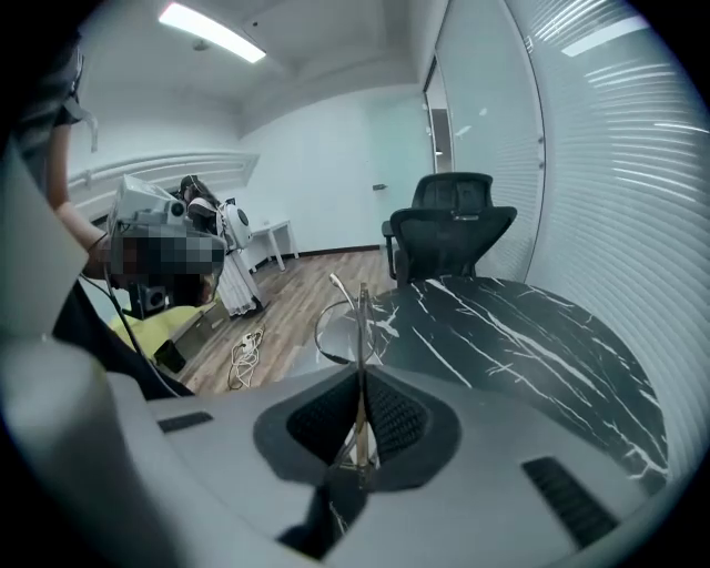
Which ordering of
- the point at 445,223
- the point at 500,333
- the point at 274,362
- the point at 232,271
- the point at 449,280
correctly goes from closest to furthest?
the point at 500,333 < the point at 449,280 < the point at 445,223 < the point at 274,362 < the point at 232,271

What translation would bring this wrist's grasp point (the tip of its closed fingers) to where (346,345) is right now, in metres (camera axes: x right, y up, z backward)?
(-0.017, -0.078, -0.223)

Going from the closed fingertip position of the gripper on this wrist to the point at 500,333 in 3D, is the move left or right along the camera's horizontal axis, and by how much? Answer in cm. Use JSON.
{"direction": "right", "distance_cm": 29.6}

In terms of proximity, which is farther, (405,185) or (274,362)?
(405,185)

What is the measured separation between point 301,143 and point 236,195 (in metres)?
1.519

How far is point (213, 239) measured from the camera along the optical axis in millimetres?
118

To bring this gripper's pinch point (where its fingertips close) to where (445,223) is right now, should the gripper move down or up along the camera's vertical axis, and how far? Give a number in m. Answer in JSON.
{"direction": "up", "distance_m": 0.272}

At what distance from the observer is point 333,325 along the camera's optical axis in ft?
1.269

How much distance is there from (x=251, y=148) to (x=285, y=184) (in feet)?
3.505

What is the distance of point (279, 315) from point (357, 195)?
2.047 m

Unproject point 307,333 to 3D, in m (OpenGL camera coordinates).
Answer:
(-0.436, -0.448, -1.374)

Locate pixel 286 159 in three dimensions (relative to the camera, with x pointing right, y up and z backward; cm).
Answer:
(-119.3, 203.8, -229.6)

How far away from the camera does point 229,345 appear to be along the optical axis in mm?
1296

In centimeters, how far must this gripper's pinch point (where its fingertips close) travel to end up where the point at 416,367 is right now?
21.0

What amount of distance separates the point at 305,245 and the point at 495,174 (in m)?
2.881

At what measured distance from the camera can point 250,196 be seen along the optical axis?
2.691 metres

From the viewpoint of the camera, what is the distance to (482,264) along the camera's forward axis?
974 mm

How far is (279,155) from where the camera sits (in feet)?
7.489

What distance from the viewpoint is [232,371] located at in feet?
3.455

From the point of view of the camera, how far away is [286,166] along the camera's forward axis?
2358mm

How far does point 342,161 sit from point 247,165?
1.844 meters

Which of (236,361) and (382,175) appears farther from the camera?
(382,175)

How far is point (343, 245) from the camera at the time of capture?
2.865 meters

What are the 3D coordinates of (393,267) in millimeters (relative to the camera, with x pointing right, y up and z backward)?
(260, 102, -1231)

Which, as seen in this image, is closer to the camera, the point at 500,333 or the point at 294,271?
the point at 500,333

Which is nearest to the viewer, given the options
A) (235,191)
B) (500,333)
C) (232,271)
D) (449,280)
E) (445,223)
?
(500,333)

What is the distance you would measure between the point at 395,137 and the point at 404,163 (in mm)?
418
